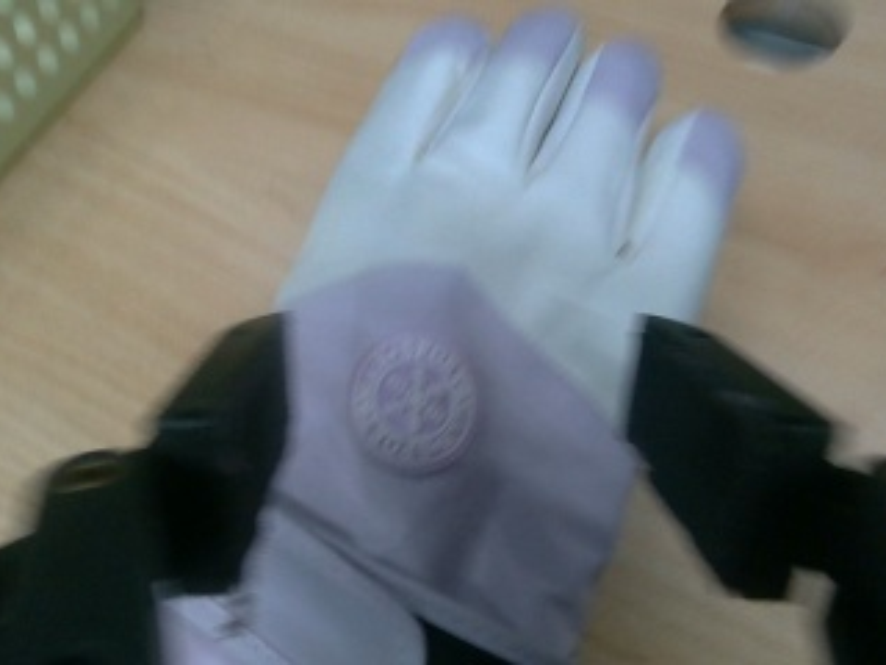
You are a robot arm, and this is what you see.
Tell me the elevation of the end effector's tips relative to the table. 9.1 cm.
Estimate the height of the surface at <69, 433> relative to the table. 0.0 cm.
